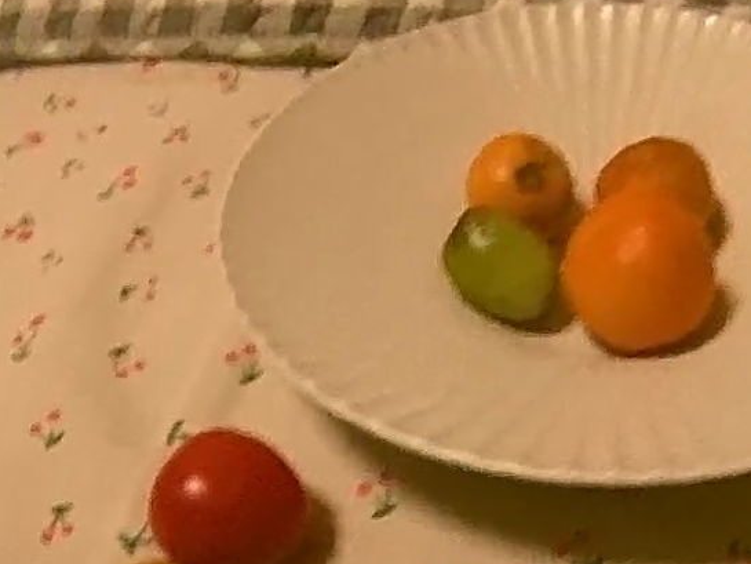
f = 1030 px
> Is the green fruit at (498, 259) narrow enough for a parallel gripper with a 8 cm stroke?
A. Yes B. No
A
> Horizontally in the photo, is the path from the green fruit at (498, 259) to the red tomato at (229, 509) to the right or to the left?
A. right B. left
B
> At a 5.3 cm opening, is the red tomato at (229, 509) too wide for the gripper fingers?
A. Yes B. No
B
